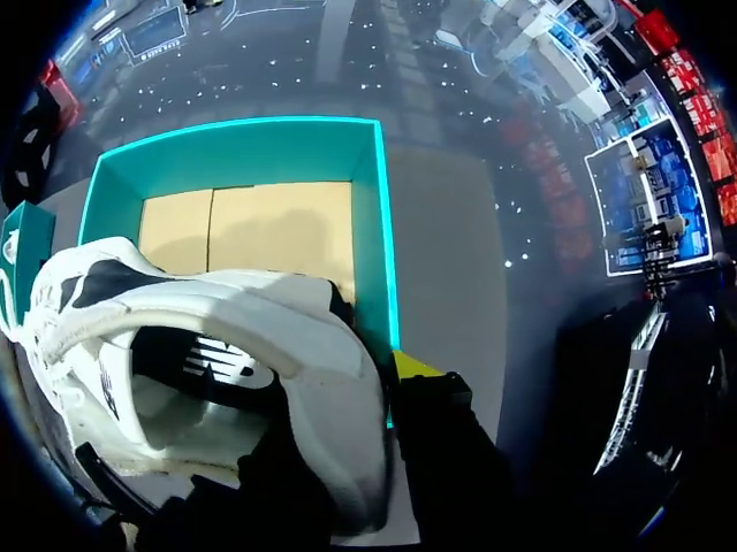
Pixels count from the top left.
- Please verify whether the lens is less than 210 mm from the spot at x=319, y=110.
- no
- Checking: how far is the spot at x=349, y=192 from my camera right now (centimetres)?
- I'd estimate 34.6 cm.
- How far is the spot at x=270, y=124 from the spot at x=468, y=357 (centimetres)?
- roughly 43.6 cm
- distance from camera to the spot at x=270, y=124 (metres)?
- 0.199 m.
